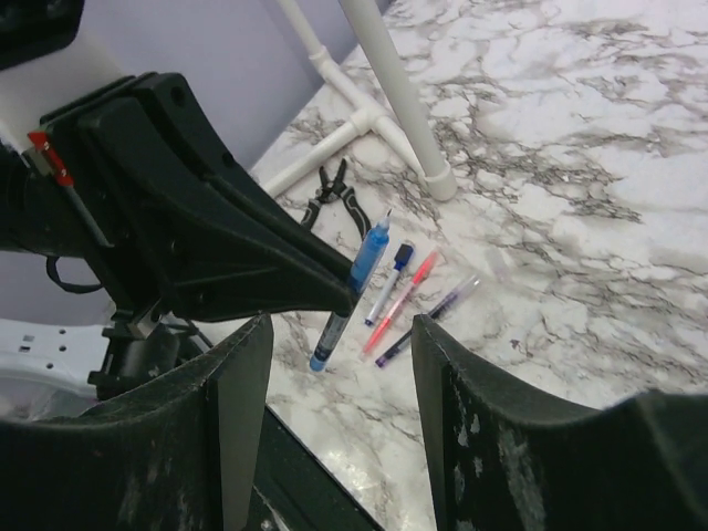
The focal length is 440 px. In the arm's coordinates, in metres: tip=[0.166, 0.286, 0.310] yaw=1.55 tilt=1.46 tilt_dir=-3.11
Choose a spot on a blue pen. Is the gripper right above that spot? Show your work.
Blue pen: pixel (374, 243)
Spot straight below the gripper: (494, 460)
Gap right in the picture: about 0.011 m (as if seen from straight overhead; perspective puts the point's pixel left of the landing spot)
Gap up in the picture: about 0.036 m
Picture right, in the arm's axes = (cos(yaw), sin(yaw)) = (cos(1.55), sin(1.55)) = (0.021, 1.000)
Picture up, in the arm's axes = (-sin(yaw), cos(yaw)) = (-1.000, 0.021)
Move = gap right * picture right + gap up * picture up = 0.011 * (0.021, 1.000) + 0.036 * (-1.000, 0.021) = (-0.036, 0.012) m
Target = tip + move = (0.166, 0.286) + (-0.036, 0.012) = (0.130, 0.298) m
Distance to move = sqrt((-0.036)^2 + 0.012^2) = 0.038 m
Lined up (within 0.02 m)? 0.038 >= 0.02, so no
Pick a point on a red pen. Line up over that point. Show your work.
Red pen: pixel (428, 262)
Spot straight below the gripper: (494, 460)
Gap right in the picture: about -0.034 m
Gap up in the picture: about 0.209 m
Picture right, in the arm's axes = (cos(yaw), sin(yaw)) = (cos(1.55), sin(1.55)) = (0.021, 1.000)
Picture up, in the arm's axes = (-sin(yaw), cos(yaw)) = (-1.000, 0.021)
Move = gap right * picture right + gap up * picture up = -0.034 * (0.021, 1.000) + 0.209 * (-1.000, 0.021) = (-0.210, -0.030) m
Target = tip + move = (0.166, 0.286) + (-0.210, -0.030) = (-0.044, 0.256) m
Distance to move = sqrt((-0.210)^2 + (-0.030)^2) = 0.212 m
Lined up before moving (within 0.02 m)? 0.212 >= 0.02, so no
